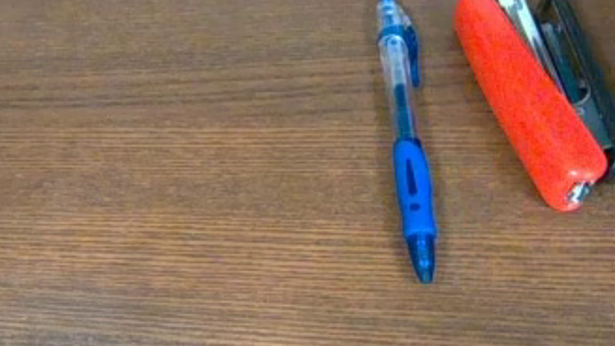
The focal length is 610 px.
Can you tell me which is farther away, the spot at (397, 126) or the spot at (147, 333)?
The spot at (397, 126)
Now find how far the spot at (452, 264) is from the spot at (397, 126).
Approximately 2.2 inches
Give me the range from the camera to the spot at (382, 252).
Approximately 8.9 inches
